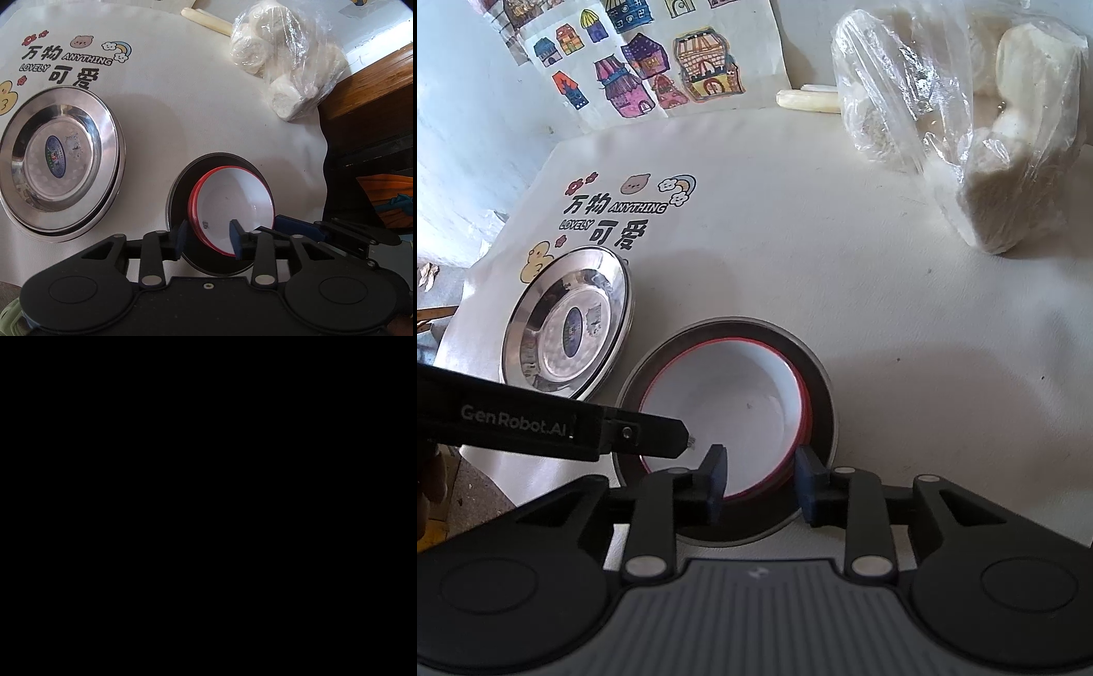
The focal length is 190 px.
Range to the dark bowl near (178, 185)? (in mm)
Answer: 170
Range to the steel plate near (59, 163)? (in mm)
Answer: 166
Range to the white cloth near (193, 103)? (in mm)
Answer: 253
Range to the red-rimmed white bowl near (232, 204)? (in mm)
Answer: 199
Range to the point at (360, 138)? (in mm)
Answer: 404
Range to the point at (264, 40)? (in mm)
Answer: 232
